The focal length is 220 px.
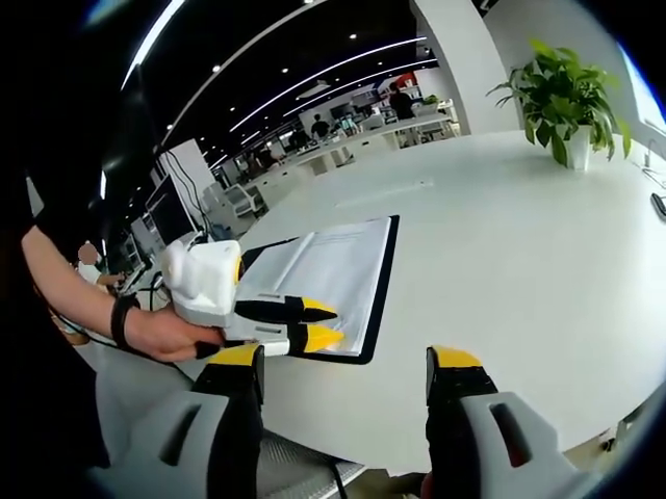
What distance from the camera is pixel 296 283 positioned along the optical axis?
0.371 m

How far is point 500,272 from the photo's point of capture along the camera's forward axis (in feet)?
0.729

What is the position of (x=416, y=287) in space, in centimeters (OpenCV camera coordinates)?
(9.6, 4.2, 26.9)

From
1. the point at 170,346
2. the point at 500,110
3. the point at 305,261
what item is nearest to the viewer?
the point at 170,346

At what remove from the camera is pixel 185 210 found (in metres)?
0.574

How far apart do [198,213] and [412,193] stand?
4.279 m

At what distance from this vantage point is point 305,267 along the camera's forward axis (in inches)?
15.80

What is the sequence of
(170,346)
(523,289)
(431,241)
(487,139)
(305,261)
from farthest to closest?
(487,139) > (305,261) > (431,241) > (523,289) > (170,346)

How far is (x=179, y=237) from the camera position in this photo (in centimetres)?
66.1

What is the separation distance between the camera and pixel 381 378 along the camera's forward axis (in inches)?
7.45

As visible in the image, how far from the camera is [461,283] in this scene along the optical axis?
240 millimetres

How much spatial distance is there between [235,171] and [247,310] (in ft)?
18.622

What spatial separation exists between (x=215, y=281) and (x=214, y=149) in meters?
5.903

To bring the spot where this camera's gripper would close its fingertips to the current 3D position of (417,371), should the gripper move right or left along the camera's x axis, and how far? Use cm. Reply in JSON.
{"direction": "right", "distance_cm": 6.8}

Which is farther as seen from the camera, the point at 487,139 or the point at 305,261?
the point at 487,139

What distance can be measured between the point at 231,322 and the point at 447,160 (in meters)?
0.739

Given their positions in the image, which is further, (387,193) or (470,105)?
(470,105)

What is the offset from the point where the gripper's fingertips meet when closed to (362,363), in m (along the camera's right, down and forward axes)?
(0.018, 0.053, 0.086)

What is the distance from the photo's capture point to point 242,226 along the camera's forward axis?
3449 mm

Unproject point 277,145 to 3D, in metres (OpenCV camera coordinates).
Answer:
(-1.650, -2.799, 4.935)

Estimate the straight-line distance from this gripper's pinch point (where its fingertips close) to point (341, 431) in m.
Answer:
0.106

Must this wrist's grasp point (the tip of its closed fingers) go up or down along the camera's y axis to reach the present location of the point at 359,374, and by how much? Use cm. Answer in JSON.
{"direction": "down", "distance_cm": 6.2}

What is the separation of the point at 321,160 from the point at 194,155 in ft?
10.054

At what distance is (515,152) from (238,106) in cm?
532.6

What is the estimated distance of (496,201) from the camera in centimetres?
33.8

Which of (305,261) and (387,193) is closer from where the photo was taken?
(305,261)

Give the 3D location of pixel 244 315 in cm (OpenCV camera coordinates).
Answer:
(-10.6, 6.6, 21.4)
